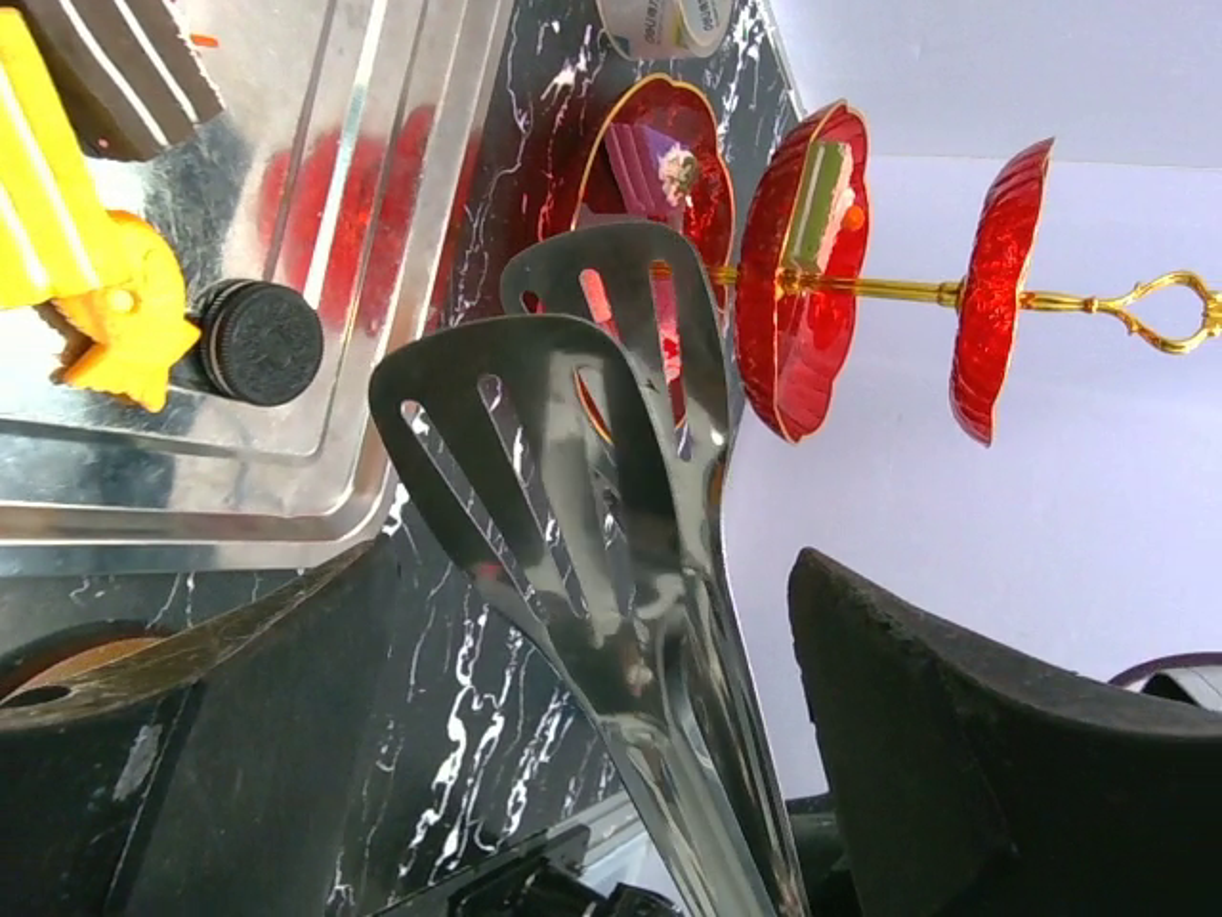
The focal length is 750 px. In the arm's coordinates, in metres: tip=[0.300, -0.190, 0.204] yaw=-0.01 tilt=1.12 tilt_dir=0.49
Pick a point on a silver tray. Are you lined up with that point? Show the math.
Silver tray: at (210, 482)
Going straight down, the gripper lands at: (72, 405)
Gap right in the image: about 0.038 m
Gap up in the image: about -0.043 m
Image right, in the arm's axes = (cos(yaw), sin(yaw)) = (cos(-0.01), sin(-0.01)) = (1.000, -0.010)
Image up, in the arm's axes = (-sin(yaw), cos(yaw)) = (0.010, 1.000)
Move = gap right * image right + gap up * image up = 0.038 * (1.000, -0.010) + (-0.043) * (0.010, 1.000) = (0.038, -0.043) m
New position = tip + move = (0.300, -0.190) + (0.038, -0.043) = (0.338, -0.233) m
Distance to move = sqrt(0.038^2 + (-0.043)^2) = 0.057 m
Lined up (within 0.02 m)? 0.057 >= 0.02, so no
